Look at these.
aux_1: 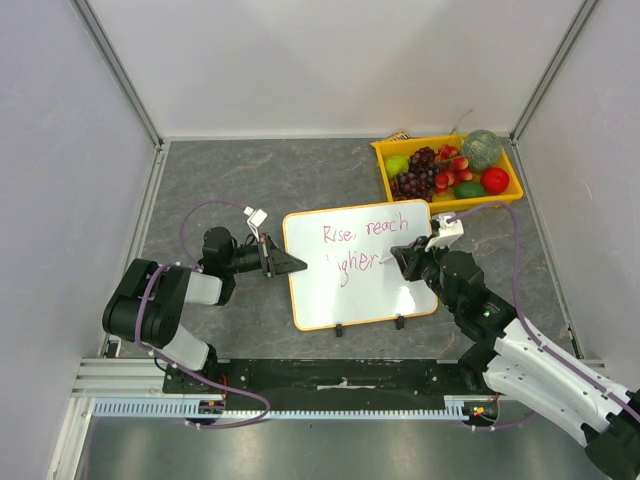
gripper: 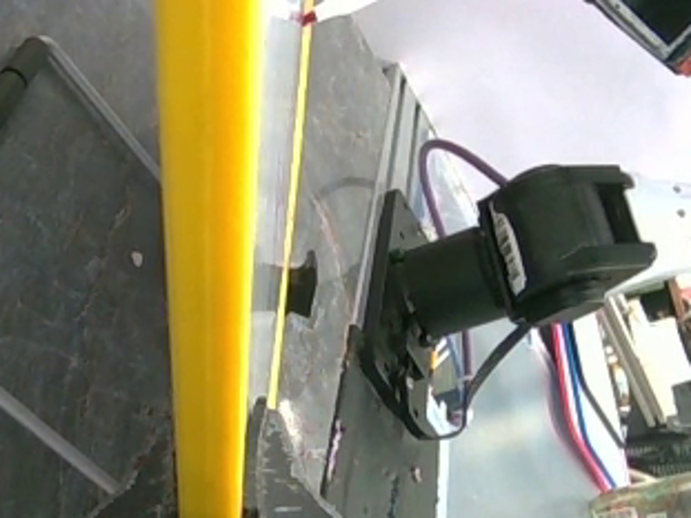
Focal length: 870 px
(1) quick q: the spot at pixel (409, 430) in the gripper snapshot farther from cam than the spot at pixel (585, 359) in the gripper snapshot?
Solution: No
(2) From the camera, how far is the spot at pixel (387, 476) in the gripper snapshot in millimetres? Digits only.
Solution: 486
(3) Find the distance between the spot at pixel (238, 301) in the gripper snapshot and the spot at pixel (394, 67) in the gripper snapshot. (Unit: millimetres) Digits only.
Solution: 780
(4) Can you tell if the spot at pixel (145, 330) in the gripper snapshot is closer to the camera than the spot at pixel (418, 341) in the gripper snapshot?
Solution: Yes
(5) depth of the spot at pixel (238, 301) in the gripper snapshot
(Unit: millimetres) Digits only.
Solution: 65
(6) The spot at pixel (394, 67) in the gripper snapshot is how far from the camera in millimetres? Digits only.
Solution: 823
